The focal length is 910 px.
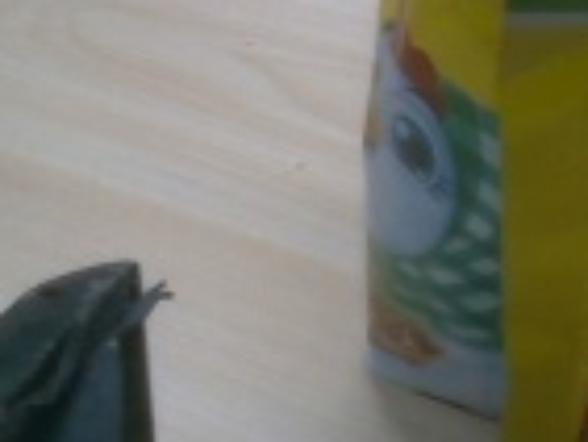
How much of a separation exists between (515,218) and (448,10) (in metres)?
0.03

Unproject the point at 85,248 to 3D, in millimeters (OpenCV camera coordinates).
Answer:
(-52, 7, 238)

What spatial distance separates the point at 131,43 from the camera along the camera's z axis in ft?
1.03

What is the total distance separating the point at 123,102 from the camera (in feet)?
0.94

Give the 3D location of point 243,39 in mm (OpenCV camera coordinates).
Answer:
(-15, -60, 307)

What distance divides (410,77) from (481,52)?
0.045 ft

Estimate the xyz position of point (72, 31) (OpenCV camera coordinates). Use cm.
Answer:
(-7.4, -6.5, 32.3)

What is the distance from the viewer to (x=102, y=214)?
0.25m

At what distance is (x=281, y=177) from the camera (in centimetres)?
25.1

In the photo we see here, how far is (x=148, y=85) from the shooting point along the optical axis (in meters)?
0.29

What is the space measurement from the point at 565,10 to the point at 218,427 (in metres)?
0.12

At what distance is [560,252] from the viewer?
123 mm

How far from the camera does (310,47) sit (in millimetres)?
298

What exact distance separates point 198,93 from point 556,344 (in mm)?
174

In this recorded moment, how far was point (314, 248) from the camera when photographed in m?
0.23

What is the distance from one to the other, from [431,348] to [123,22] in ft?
0.67

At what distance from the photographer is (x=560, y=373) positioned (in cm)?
14.3
